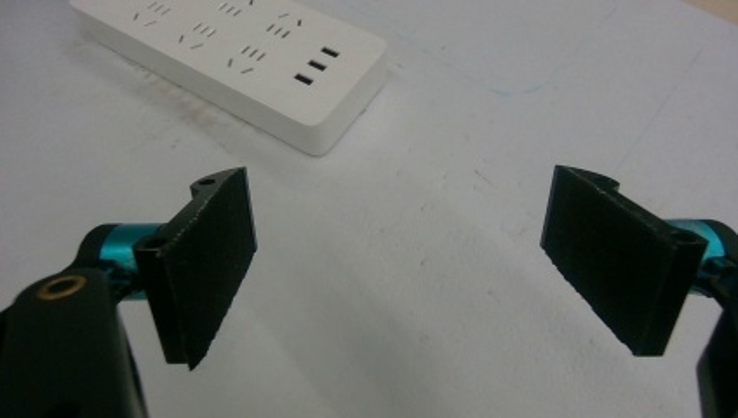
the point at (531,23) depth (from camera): 30.2 centimeters
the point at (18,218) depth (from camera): 21.5 centimeters
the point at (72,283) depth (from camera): 6.7 centimeters
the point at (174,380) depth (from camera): 17.6 centimeters
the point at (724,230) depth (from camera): 8.1 centimeters
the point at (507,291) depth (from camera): 19.8 centimeters
